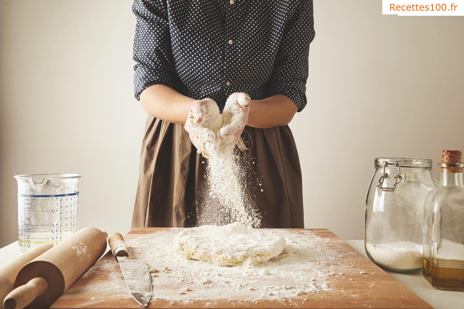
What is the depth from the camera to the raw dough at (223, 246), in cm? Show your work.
Opposite edges: (175, 251), (284, 239)
Actual size across the view ≈ 24.6 cm
Size in pixels = √((284 - 175)² + (251 - 239)²) = 110 px
Focal length ≈ 340 px
Distance = focal length × actual size / size in pixels = 340 × 24.6 / 110 = 76.0 cm
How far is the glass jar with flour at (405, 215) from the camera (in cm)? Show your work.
Opposite edges: (409, 157), (387, 270)
Actual size across the view ≈ 23.9 cm
Size in pixels = √((409 - 387)² + (270 - 157)²) = 115 px
Distance = focal length × actual size / size in pixels = 340 × 23.9 / 115 = 70.7 cm
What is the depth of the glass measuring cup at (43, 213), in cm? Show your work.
Opposite edges: (22, 174), (22, 253)
Actual size across the view ≈ 19.0 cm
Size in pixels = 253 - 174 = 79 px
Distance = focal length × actual size / size in pixels = 340 × 19.0 / 79 = 81.8 cm
